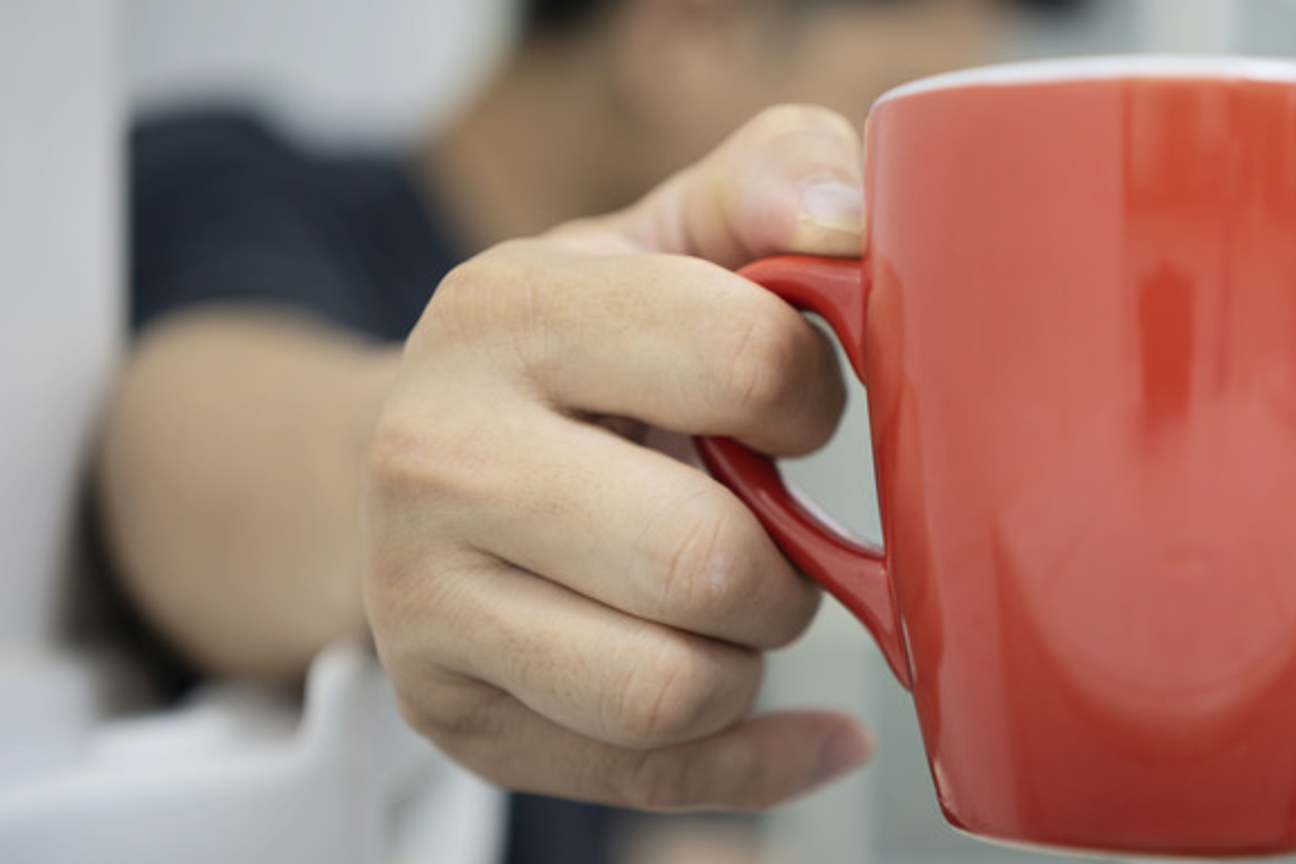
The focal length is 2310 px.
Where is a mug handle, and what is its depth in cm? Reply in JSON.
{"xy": [780, 499], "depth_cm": 34.7}
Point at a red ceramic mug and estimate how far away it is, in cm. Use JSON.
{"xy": [1146, 436], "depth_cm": 30.1}
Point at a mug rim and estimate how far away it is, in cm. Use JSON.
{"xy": [1175, 72], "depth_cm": 29.6}
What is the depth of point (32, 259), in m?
0.41
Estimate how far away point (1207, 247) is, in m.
0.30
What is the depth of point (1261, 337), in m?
0.30
